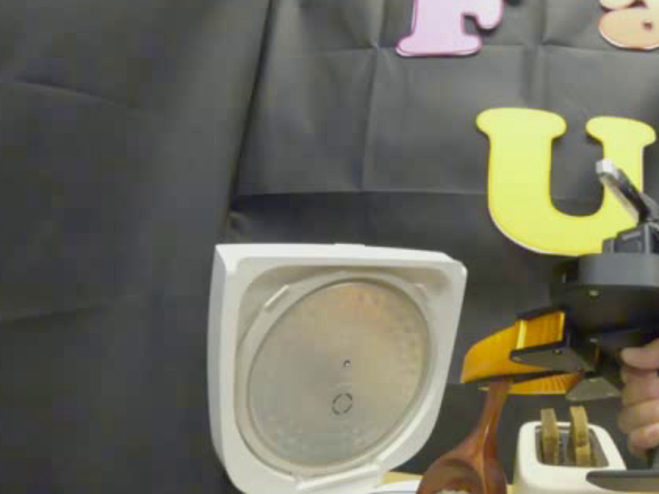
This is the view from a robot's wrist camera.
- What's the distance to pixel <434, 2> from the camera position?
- 42.0 inches
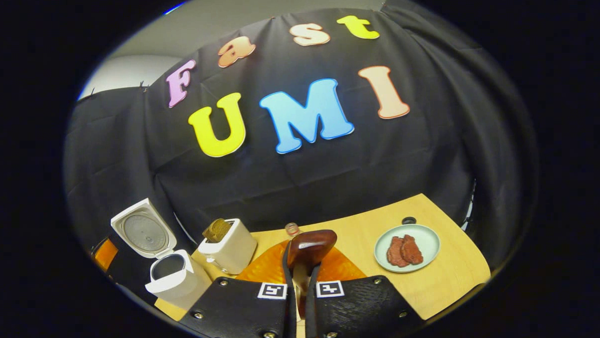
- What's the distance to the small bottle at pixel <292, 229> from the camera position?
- 13.6 inches
